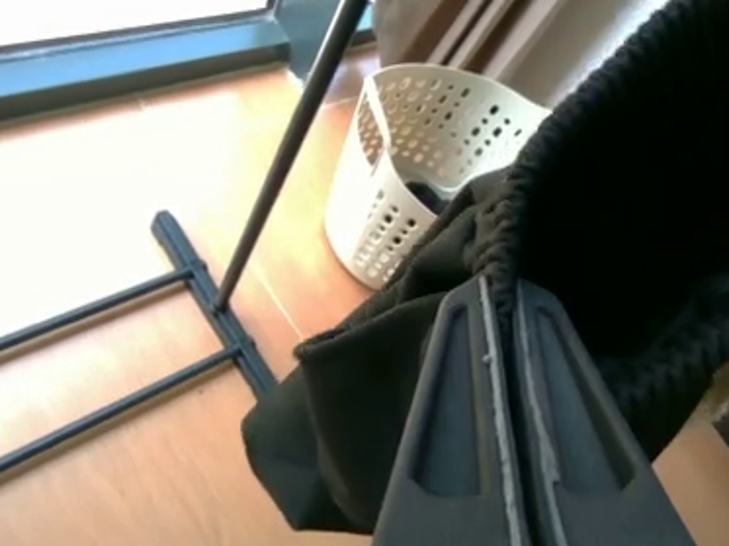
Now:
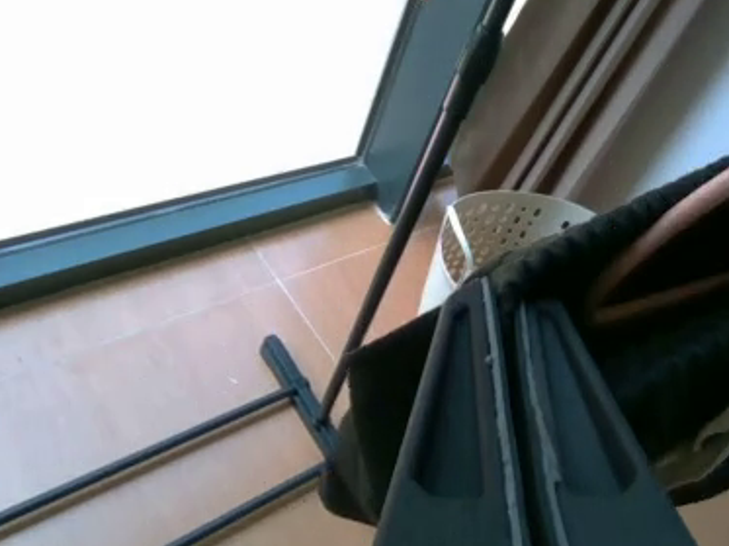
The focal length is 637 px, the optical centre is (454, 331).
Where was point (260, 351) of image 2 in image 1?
[151, 227]
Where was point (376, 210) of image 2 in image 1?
[288, 74]
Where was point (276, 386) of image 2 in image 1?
[169, 267]
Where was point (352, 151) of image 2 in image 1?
[263, 2]
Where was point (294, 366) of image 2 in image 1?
[189, 247]
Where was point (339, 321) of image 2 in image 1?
[242, 199]
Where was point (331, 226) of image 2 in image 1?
[235, 87]
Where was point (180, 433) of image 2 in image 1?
[57, 315]
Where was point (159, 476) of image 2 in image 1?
[33, 362]
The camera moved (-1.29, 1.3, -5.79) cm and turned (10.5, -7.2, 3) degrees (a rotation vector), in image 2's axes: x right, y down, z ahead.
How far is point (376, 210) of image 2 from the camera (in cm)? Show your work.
Match in image 1: (288, 74)
Lens distortion: small
Corrected for the turn = (288, 74) rotated by (-10.5, 7.2, -3) degrees = (368, 212)
Shift in x = 368 - 376 = -8 px, too small to triangulate
Depth: about 152.9 cm
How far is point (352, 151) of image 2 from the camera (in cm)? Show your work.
Match in image 1: (263, 2)
Lens distortion: small
Corrected for the turn = (263, 2) rotated by (-10.5, 7.2, -3) degrees = (345, 153)
Shift in x = 345 - 352 = -7 px, too small to triangulate
Depth: about 158.7 cm
